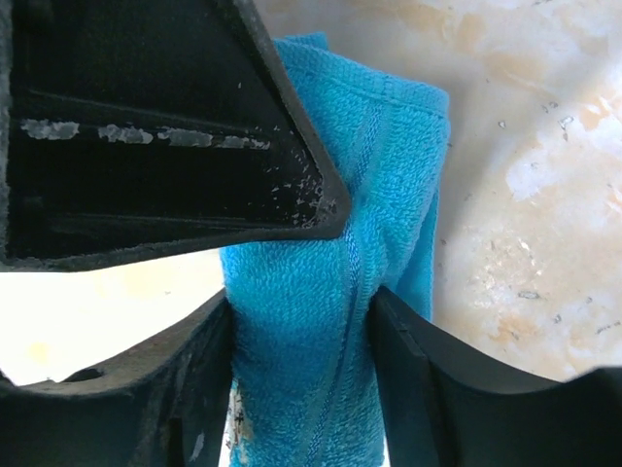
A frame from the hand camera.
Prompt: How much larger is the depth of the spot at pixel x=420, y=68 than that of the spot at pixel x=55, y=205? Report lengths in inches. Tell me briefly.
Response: About 2.5 inches further away.

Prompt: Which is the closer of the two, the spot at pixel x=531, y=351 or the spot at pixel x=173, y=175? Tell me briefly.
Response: Going with the spot at pixel x=173, y=175.

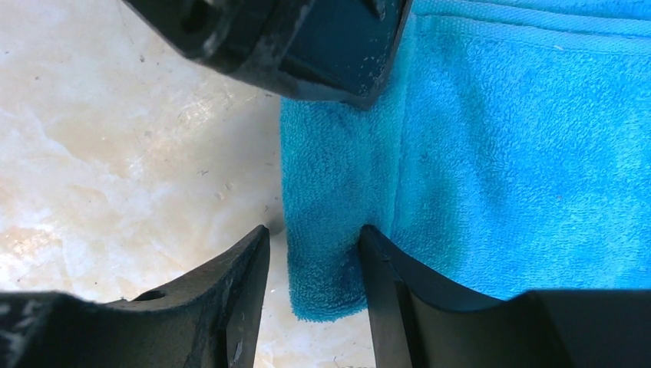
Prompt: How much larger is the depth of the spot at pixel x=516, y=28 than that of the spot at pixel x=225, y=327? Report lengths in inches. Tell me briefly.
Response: About 1.9 inches further away.

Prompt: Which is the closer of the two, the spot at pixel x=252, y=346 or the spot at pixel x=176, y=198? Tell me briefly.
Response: Going with the spot at pixel x=252, y=346.

